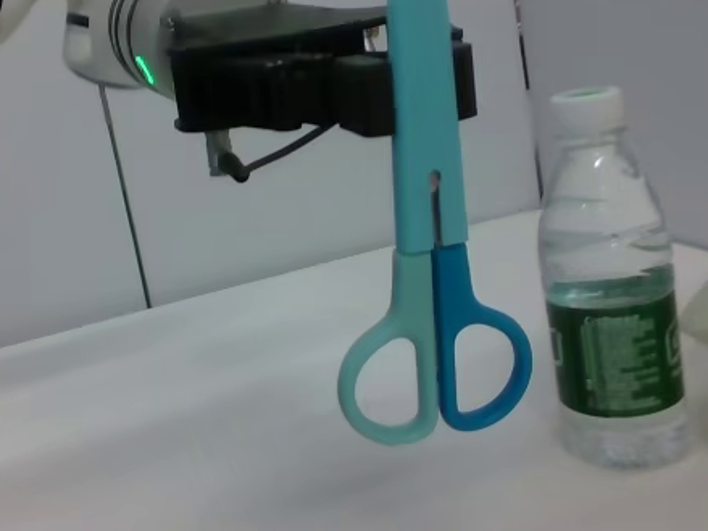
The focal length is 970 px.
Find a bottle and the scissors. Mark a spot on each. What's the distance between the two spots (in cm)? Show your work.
Bottle: pixel (605, 246), depth ≈ 44.4 cm
Scissors: pixel (429, 178), depth ≈ 32.2 cm
Offset across the image ≈ 10.0 cm
Depth offset = 44.4 − 32.2 = 12.2 cm
Total distance = √(offset across the image² + depth offset²) = √(10.0² + 12.2²) = 15.8 cm
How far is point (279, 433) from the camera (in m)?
0.57
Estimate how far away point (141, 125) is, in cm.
86.5
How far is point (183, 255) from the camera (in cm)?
89.5
